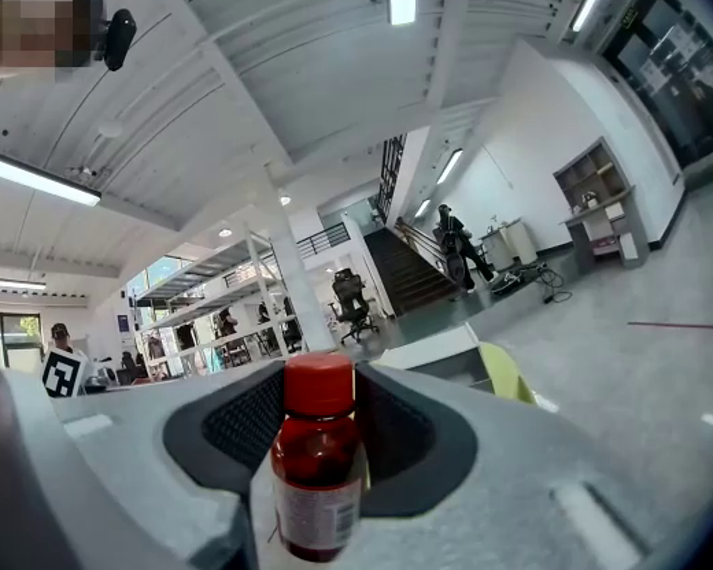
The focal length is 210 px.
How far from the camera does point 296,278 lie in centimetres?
214.0

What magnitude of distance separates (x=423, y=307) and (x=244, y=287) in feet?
9.899

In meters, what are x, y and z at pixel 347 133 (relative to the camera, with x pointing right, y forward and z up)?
(-0.059, 2.156, 1.847)

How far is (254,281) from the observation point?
1.703m

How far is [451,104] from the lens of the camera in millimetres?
2082

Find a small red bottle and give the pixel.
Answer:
[316,459]

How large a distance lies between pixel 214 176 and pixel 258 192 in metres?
0.592

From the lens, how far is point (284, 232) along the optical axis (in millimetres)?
2183

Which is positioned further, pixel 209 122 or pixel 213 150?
pixel 213 150

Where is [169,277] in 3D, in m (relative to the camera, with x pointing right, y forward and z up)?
(-2.070, 1.762, 0.034)

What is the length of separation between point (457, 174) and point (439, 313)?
329.7cm

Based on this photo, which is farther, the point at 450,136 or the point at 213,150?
the point at 450,136

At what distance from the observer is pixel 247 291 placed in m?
2.045

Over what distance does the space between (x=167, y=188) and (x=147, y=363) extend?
220.3 centimetres

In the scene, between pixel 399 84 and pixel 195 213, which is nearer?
pixel 399 84

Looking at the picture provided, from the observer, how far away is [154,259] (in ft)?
7.777

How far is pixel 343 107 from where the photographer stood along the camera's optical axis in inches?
71.27

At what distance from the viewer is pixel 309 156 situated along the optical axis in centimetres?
217.2
